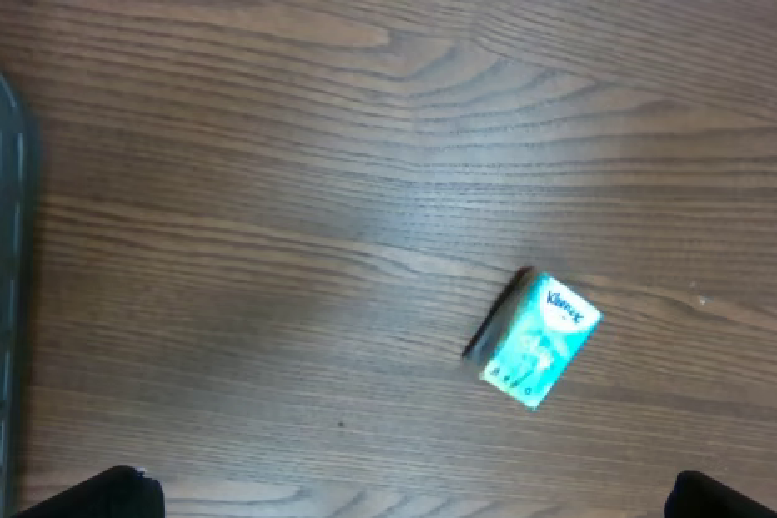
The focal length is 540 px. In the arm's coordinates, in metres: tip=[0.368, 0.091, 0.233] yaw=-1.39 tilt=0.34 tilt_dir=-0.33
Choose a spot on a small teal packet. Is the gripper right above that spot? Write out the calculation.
Small teal packet: at (542, 323)
Spot straight below the gripper: (340, 292)
Error right in the image ≈ 0.119 m
Error up in the image ≈ -0.017 m
Image right, in the arm's axes = (cos(yaw), sin(yaw)) = (cos(-1.39), sin(-1.39)) = (0.180, -0.984)
Image up, in the arm's axes = (-sin(yaw), cos(yaw)) = (0.984, 0.180)
Move = error right × image right + error up × image up = 0.119 × (0.180, -0.984) + (-0.017) × (0.984, 0.180) = (0.005, -0.120) m
Goal = tip + move = (0.368, 0.091) + (0.005, -0.120) = (0.373, -0.029) m
Length of the move = √(0.005² + (-0.120)²) = 0.120 m
Lined up (within 0.02 m)? 0.120 ≥ 0.02, so no
